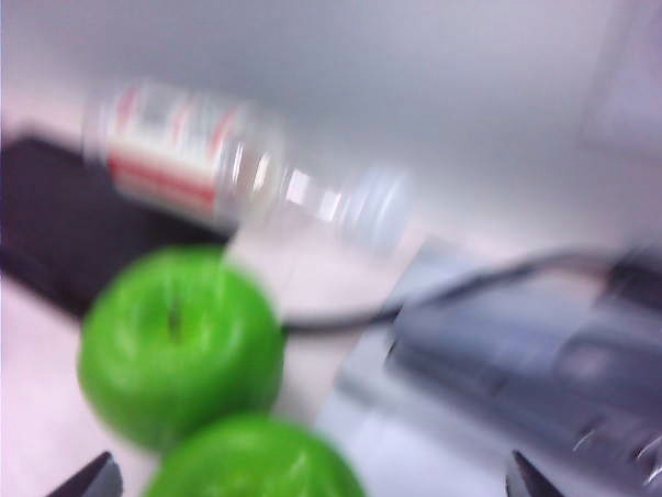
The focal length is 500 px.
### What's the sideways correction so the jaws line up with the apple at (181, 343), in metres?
Left by 0.058 metres.

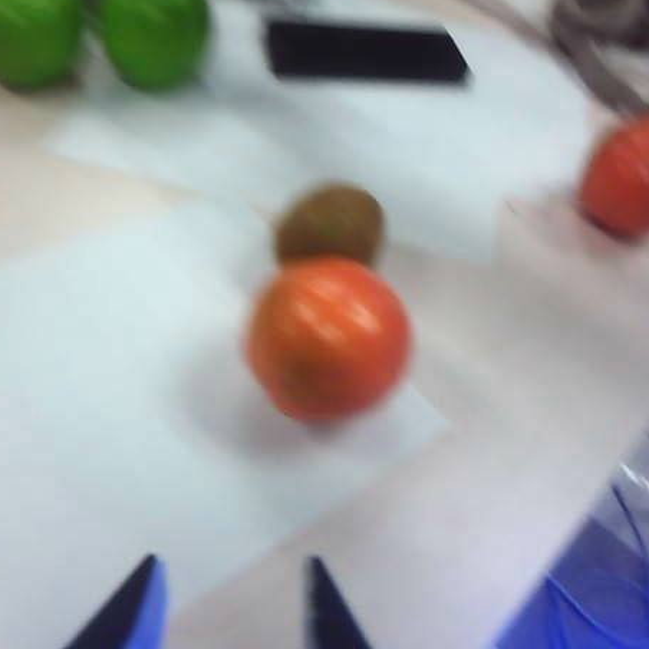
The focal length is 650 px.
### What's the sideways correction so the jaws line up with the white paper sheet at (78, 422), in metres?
Left by 0.093 metres.

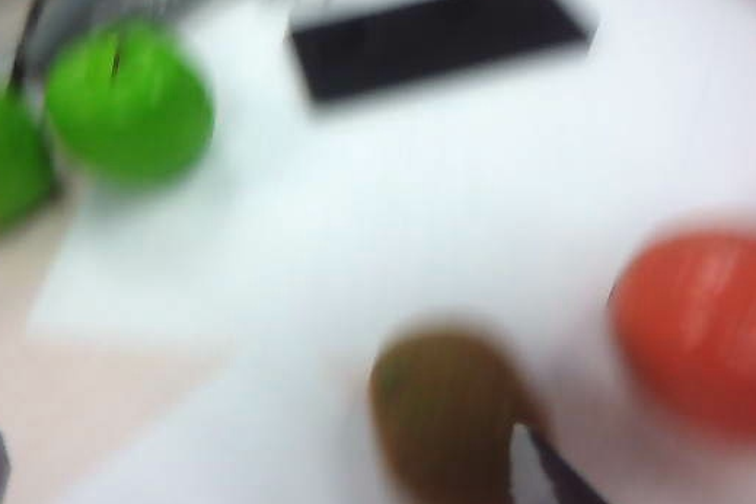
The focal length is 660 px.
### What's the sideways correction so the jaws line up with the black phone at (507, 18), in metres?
Right by 0.117 metres.

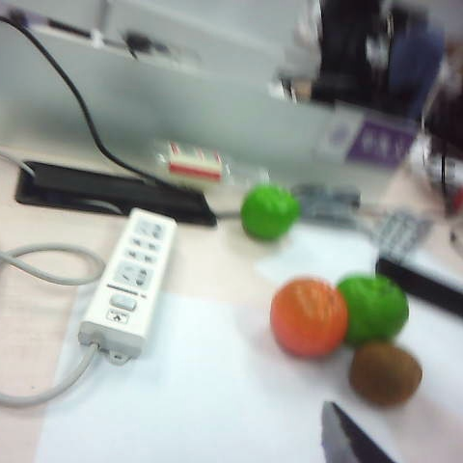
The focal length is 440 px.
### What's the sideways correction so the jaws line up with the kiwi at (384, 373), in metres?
Right by 0.179 metres.

